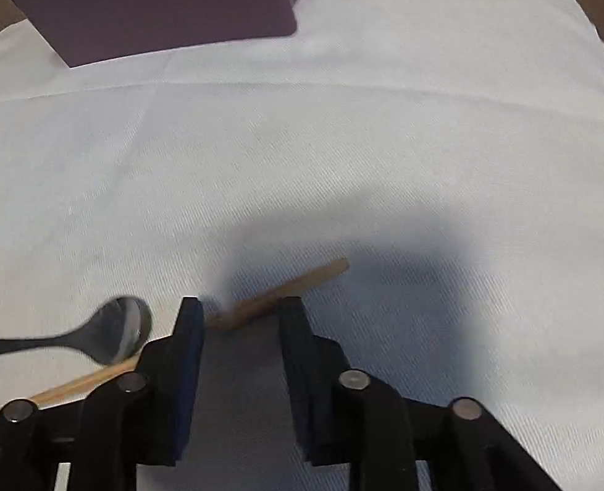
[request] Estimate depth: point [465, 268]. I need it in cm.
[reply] 12.5
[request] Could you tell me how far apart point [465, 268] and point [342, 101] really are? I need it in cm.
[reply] 9.0
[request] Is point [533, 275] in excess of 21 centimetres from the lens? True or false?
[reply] False.
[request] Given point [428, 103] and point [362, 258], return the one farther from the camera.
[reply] point [428, 103]
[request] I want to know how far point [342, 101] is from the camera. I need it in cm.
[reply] 16.2
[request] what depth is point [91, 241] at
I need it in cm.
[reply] 15.3
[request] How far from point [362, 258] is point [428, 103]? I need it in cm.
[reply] 7.8
